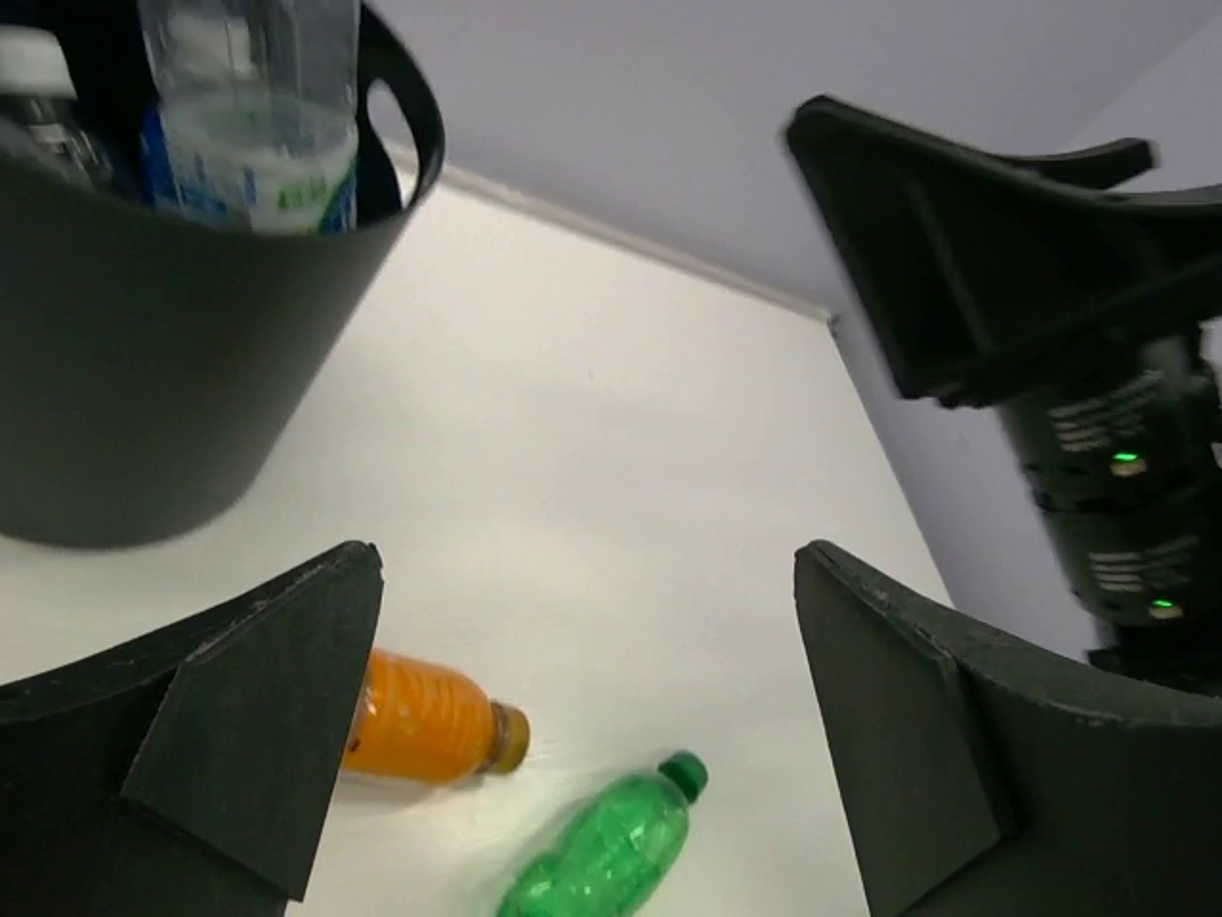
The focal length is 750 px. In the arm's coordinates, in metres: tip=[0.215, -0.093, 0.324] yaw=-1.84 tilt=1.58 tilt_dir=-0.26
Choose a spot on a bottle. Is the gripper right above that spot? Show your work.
Bottle: at (426, 726)
Going straight down, the gripper lands at: (249, 854)
Gap right in the image ≈ 0.053 m
Gap up in the image ≈ 0.051 m
Image right, in the arm's axes = (cos(yaw), sin(yaw)) = (cos(-1.84), sin(-1.84)) = (-0.266, -0.964)
Image up, in the arm's axes = (-sin(yaw), cos(yaw)) = (0.964, -0.266)
Move = gap right · image right + gap up · image up = 0.053 · (-0.266, -0.964) + 0.051 · (0.964, -0.266) = (0.035, -0.065) m
Goal = tip + move = (0.215, -0.093) + (0.035, -0.065) = (0.250, -0.158) m
Distance to move = √(0.035² + (-0.065)²) = 0.074 m
Lined up (within 0.02 m)? 0.074 ≥ 0.02, so no
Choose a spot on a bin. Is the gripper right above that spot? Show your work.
Bin: at (149, 396)
Going straight down, the gripper lands at: (249, 854)
Gap right in the image ≈ -0.104 m
Gap up in the image ≈ 0.119 m
Image right, in the arm's axes = (cos(yaw), sin(yaw)) = (cos(-1.84), sin(-1.84)) = (-0.266, -0.964)
Image up, in the arm's axes = (-sin(yaw), cos(yaw)) = (0.964, -0.266)
Move = gap right · image right + gap up · image up = -0.104 · (-0.266, -0.964) + 0.119 · (0.964, -0.266) = (0.142, 0.069) m
Goal = tip + move = (0.215, -0.093) + (0.142, 0.069) = (0.357, -0.024) m
Distance to move = √(0.142² + 0.069²) = 0.158 m
Lined up (within 0.02 m)? 0.158 ≥ 0.02, so no
